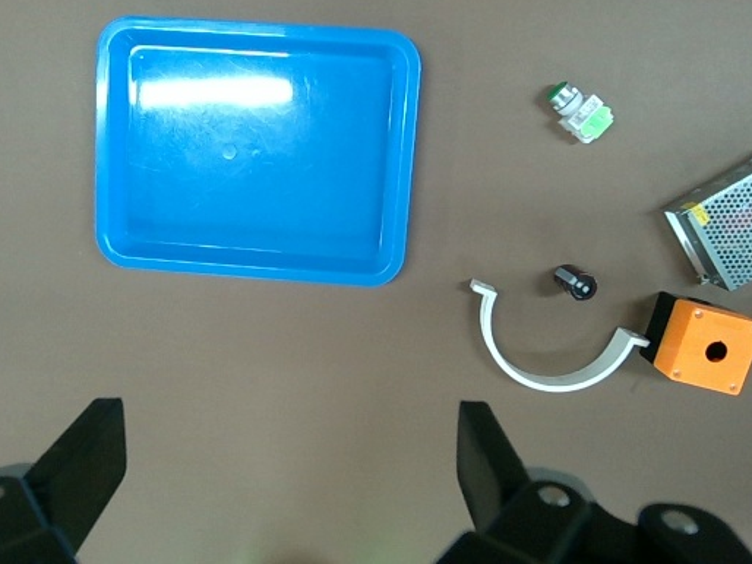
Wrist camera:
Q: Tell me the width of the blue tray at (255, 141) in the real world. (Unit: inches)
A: roughly 13.0 inches
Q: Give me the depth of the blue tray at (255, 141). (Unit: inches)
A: Estimated at 24.2 inches.
